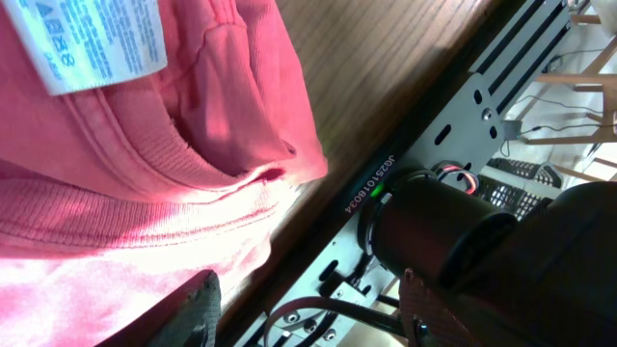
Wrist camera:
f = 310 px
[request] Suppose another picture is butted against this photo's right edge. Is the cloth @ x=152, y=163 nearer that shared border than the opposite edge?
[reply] no
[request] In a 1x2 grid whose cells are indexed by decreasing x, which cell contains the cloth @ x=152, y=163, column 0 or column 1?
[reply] column 1
